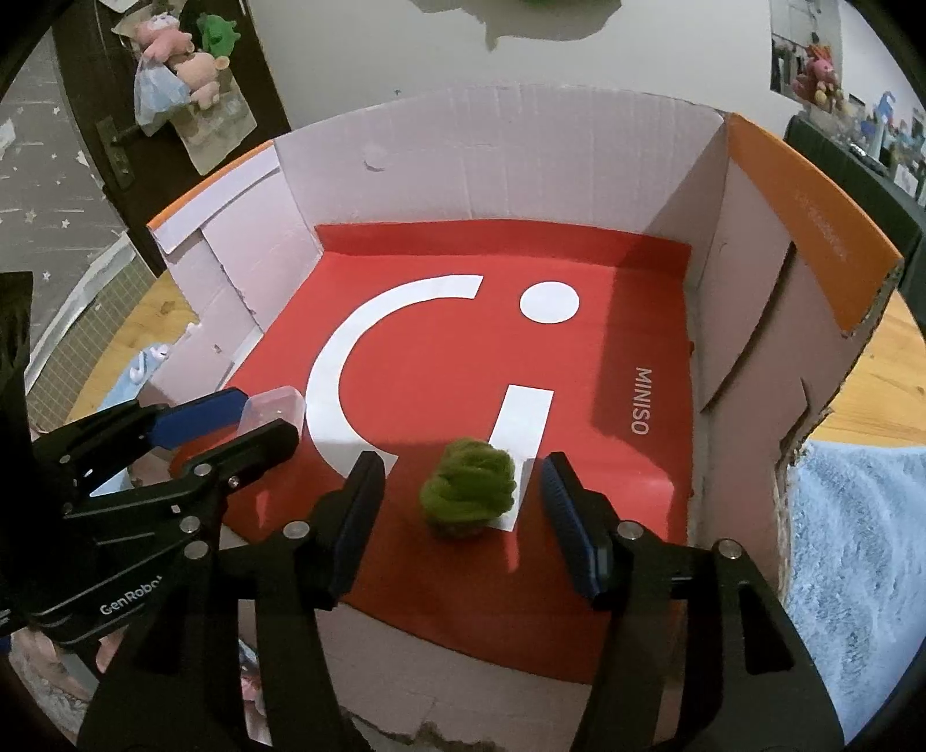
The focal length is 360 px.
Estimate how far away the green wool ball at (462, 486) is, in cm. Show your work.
Real size ≈ 2.6 cm
Edge pixels: (434, 469), (506, 513)
Apparent size = sqrt((506 - 434)^2 + (513 - 469)^2) = 84 px
Depth = focal length * real size / apparent size = 360 * 2.6 / 84 = 11.1 cm
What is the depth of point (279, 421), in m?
0.133
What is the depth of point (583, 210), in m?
0.171
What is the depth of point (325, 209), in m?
0.225
